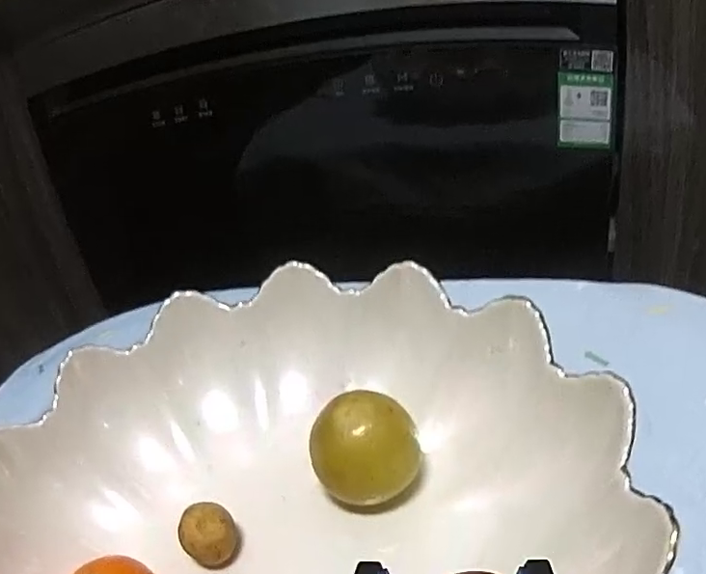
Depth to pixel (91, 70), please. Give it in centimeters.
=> approx. 53.4 centimeters
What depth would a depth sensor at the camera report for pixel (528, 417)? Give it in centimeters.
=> approx. 22.7 centimeters
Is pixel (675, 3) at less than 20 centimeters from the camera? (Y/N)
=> N
